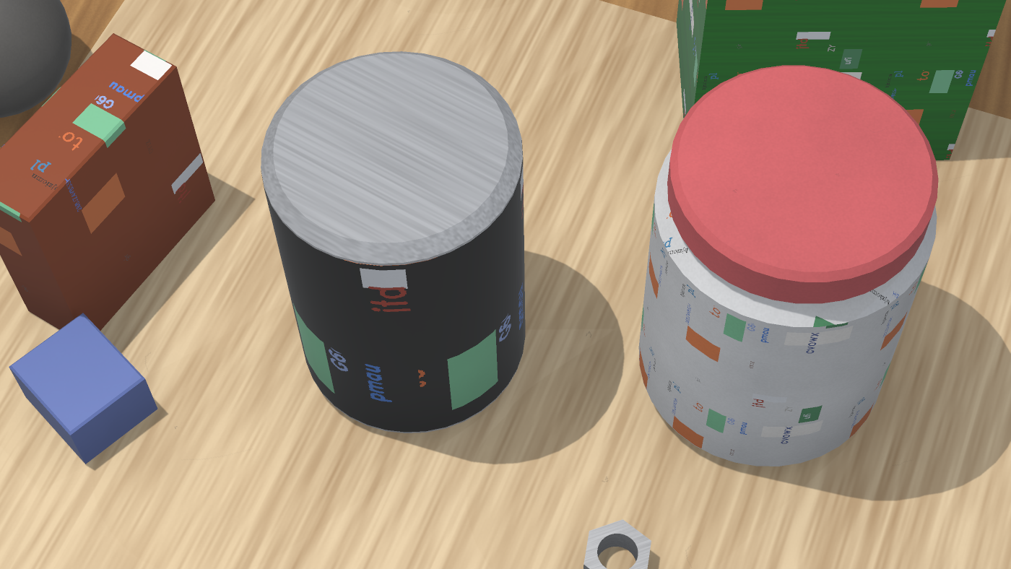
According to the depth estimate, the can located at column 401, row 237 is 452 mm from the camera.
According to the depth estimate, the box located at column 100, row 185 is 523 mm from the camera.
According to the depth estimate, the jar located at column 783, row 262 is 441 mm from the camera.
